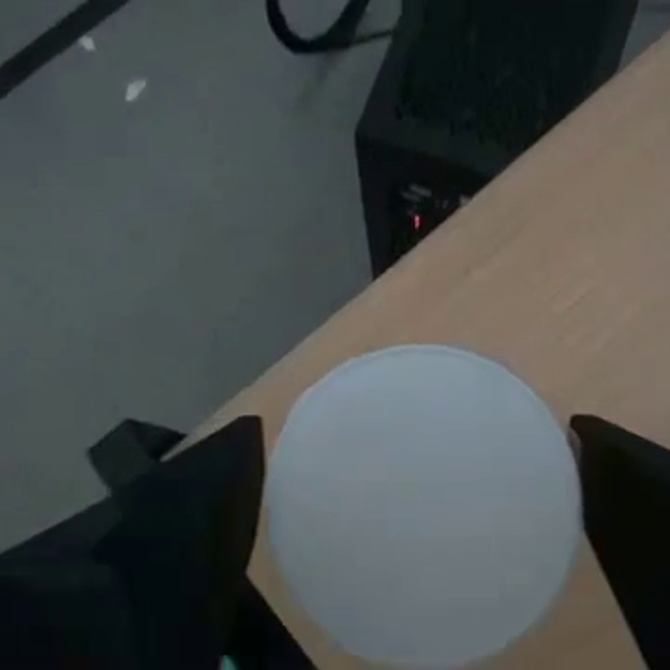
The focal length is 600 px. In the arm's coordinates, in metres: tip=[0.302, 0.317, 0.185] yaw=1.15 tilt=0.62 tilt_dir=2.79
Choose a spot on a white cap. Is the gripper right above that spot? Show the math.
White cap: pixel (423, 494)
Spot straight below the gripper: (418, 446)
Error right in the picture ≈ -0.001 m
Error up in the picture ≈ -0.010 m
Picture right, in the arm's axes = (cos(yaw), sin(yaw)) = (cos(1.15), sin(1.15)) = (0.408, 0.913)
Picture up, in the arm's axes = (-sin(yaw), cos(yaw)) = (-0.913, 0.408)
Move = error right · picture right + error up · picture up = -0.001 · (0.408, 0.913) + (-0.010) · (-0.913, 0.408) = (0.009, -0.005) m
Goal = tip + move = (0.302, 0.317) + (0.009, -0.005) = (0.311, 0.312) m
Distance to move = √(0.009² + (-0.005)²) = 0.010 m
Lined up (within 0.02 m)? 0.010 < 0.02, so yes
